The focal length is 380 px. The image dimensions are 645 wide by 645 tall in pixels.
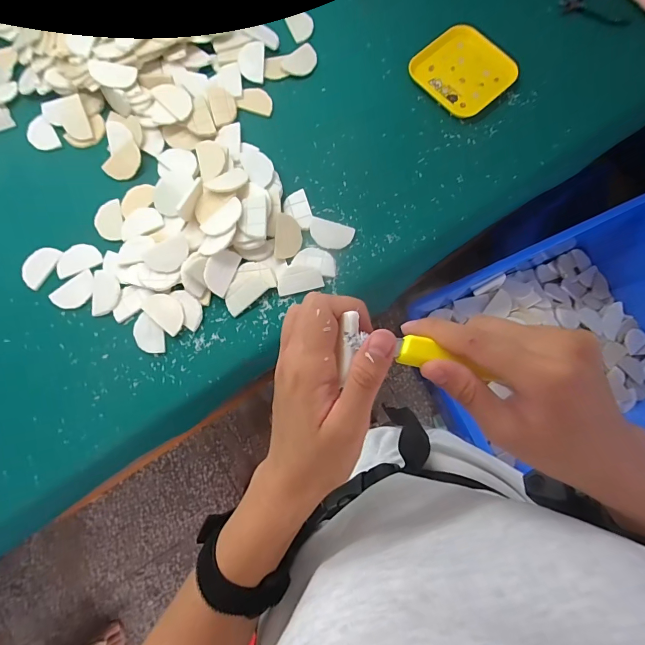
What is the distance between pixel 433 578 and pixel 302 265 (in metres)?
0.453

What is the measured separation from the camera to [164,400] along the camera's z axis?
0.537 m

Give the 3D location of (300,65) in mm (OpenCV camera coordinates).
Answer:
(-37, -433, 642)

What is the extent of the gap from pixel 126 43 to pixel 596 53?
77.8 cm

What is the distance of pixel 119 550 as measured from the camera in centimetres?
117.0

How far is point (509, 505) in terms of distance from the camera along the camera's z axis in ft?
0.735

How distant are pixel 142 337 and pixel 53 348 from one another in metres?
0.133

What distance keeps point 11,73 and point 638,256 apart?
1166 millimetres

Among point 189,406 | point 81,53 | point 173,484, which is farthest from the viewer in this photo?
point 173,484

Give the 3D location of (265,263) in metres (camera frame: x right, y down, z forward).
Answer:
(-0.086, -0.089, 0.573)

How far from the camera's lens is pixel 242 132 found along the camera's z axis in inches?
24.18

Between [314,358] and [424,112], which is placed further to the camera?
[424,112]

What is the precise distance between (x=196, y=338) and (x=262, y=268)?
0.469 ft

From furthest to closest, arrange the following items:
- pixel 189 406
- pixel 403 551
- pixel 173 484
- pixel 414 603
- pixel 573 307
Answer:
pixel 173 484
pixel 573 307
pixel 189 406
pixel 403 551
pixel 414 603

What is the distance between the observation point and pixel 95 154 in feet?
2.023

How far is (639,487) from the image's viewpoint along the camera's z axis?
0.203 metres

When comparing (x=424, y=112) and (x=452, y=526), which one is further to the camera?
(x=424, y=112)

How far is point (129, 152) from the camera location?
602mm

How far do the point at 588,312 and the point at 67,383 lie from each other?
95.9cm

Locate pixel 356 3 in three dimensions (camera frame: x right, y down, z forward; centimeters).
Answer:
(6.1, -56.4, 67.2)

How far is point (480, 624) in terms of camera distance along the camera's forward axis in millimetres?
165

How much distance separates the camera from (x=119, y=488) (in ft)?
3.940

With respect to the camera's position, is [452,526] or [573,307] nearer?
[452,526]
